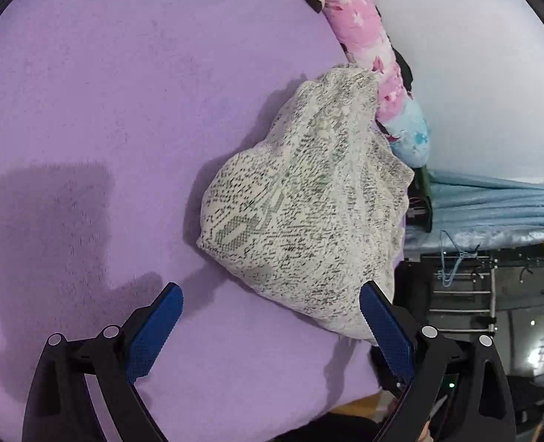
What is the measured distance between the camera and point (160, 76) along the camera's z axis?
0.421ft

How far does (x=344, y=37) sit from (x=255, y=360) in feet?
2.859

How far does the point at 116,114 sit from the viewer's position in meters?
0.106

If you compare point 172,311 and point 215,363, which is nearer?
point 172,311

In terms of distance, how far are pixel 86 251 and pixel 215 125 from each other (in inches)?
5.37

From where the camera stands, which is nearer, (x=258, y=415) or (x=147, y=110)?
(x=147, y=110)

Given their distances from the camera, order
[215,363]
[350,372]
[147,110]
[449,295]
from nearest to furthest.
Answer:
[147,110]
[215,363]
[350,372]
[449,295]

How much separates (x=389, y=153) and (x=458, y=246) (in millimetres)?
1145

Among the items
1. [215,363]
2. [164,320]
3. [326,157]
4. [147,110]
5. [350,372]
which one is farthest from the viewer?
[350,372]

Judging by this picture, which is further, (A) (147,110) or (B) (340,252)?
(B) (340,252)

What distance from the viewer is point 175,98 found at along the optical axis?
14.2 cm

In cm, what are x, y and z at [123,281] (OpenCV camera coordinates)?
(-8.8, 3.5, 11.1)

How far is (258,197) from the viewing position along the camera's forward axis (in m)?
0.143

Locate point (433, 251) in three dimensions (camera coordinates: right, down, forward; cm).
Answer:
(99.2, 18.2, 113.6)

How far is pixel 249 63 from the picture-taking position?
211 mm

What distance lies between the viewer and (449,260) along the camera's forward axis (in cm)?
102.6

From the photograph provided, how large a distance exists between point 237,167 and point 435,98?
144.2 centimetres

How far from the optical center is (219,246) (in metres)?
0.139

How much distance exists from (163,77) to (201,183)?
8.9 centimetres

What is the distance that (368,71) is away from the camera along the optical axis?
24.6 cm

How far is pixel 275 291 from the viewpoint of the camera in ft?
0.572

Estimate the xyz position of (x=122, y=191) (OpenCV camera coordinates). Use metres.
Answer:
(-0.088, -0.018, 0.113)

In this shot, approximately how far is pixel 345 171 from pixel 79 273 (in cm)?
24.3
